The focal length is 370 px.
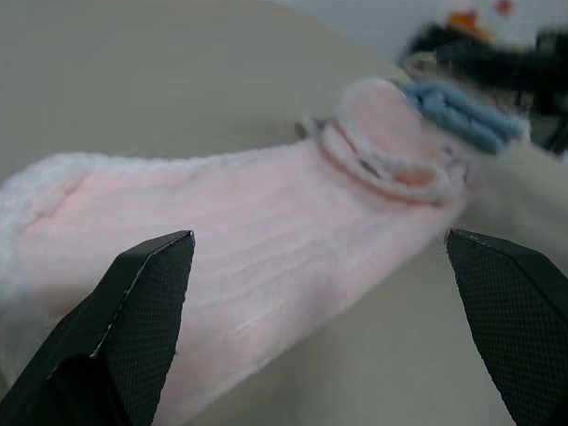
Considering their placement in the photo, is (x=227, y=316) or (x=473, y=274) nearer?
(x=473, y=274)

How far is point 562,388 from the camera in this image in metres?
0.060

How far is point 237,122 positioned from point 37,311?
0.199m

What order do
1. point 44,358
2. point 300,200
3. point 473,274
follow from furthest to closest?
1. point 300,200
2. point 473,274
3. point 44,358

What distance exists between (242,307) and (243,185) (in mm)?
81

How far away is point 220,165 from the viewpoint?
218 mm

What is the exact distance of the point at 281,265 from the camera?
0.163m

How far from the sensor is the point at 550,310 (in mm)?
63

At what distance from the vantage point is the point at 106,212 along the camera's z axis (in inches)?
6.30

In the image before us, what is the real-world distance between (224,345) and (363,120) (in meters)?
0.200

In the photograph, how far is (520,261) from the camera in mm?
73

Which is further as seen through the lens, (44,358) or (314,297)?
(314,297)

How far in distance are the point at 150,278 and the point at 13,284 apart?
0.075 m

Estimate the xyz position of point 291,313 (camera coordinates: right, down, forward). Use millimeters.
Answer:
(3, 41, 149)

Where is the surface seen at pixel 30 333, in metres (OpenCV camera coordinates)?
(-0.076, 0.036, 0.110)

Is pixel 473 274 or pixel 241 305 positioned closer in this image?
pixel 473 274

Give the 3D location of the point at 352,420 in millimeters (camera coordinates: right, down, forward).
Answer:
(23, 72, 126)

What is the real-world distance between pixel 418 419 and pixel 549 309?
0.089 meters

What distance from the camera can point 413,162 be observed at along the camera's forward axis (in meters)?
0.260

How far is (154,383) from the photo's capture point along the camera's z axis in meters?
0.075

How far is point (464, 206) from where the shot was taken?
28.6 centimetres

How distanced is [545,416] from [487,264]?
3.1 centimetres

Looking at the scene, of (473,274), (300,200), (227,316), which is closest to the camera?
(473,274)
